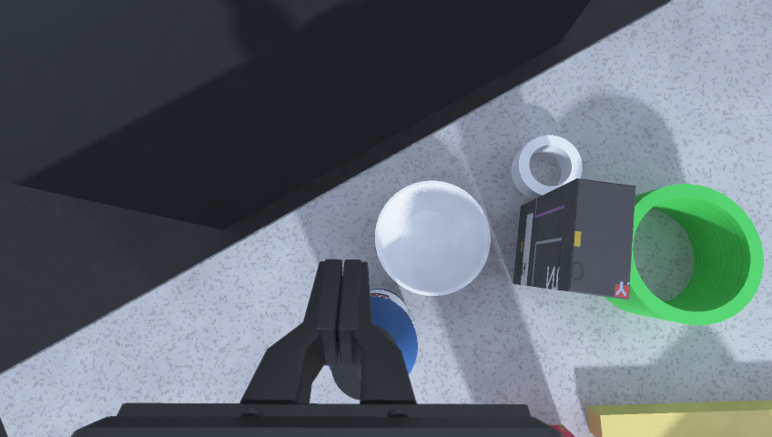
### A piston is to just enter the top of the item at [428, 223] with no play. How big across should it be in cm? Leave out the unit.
7.9

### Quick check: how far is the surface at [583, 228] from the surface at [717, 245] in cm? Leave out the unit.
15.0

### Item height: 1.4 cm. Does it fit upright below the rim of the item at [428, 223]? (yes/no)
yes

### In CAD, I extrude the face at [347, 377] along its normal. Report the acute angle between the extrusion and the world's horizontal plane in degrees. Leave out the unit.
90

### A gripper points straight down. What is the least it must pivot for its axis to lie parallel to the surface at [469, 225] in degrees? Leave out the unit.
43

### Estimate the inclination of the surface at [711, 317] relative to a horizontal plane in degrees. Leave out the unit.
0

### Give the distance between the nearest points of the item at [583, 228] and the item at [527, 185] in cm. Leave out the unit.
0.6

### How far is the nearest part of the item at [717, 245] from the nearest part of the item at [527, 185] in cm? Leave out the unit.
3.2

